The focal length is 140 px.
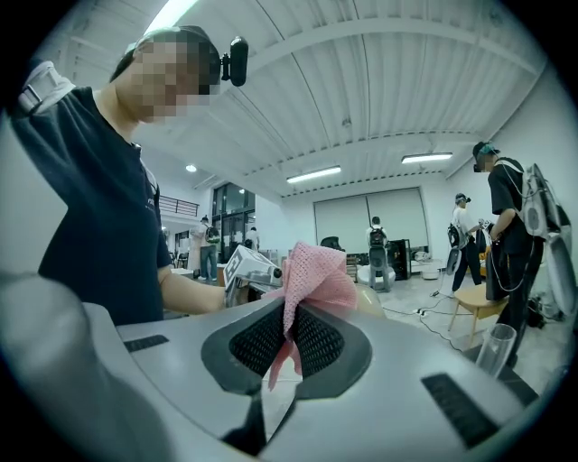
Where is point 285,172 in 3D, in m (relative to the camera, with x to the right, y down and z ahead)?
(-0.098, -1.321, 3.107)

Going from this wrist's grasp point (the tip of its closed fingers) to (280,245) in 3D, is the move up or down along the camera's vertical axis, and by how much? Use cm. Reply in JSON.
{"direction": "down", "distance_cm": 58.7}

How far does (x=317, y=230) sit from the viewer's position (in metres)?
4.415

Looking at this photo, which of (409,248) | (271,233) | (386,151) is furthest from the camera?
(271,233)

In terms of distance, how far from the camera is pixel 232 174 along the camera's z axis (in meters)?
2.916

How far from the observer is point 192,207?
22.959ft

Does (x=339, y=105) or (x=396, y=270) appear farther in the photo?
(x=396, y=270)

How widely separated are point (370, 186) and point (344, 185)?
80.5 cm

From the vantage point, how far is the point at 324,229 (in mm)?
4316

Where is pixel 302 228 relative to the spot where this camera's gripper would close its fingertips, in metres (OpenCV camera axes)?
(0.417, -0.033, 4.471)

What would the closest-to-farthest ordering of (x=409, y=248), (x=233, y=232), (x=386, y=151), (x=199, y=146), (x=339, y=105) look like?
(x=339, y=105)
(x=199, y=146)
(x=386, y=151)
(x=409, y=248)
(x=233, y=232)

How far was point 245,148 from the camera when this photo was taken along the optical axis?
226.7cm

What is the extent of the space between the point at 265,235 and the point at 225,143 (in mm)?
3559

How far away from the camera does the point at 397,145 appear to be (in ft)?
6.170

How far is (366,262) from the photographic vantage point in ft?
12.050

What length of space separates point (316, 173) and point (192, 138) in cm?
237.3

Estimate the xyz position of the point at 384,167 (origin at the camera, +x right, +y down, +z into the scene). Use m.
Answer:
(2.412, -1.558, 2.907)

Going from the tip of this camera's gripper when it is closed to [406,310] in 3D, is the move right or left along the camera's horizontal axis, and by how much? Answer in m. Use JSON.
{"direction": "right", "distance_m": 1.739}

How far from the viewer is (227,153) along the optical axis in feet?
7.672

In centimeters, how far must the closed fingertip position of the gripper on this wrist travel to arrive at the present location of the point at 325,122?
242.0

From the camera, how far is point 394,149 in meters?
2.115

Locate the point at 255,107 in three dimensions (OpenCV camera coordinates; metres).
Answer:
(-0.470, -1.627, 1.452)

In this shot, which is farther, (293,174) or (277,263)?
(277,263)

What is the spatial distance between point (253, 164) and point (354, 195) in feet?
9.970

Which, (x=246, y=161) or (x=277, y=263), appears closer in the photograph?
(x=246, y=161)

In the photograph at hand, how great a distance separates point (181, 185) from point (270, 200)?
5.952m

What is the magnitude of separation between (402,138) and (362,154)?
875 mm
